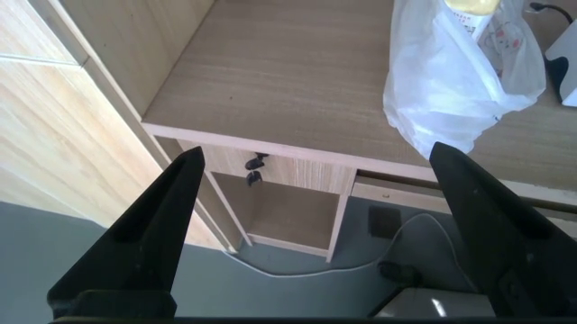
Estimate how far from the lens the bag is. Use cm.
29.8
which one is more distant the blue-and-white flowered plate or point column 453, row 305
blue-and-white flowered plate not found
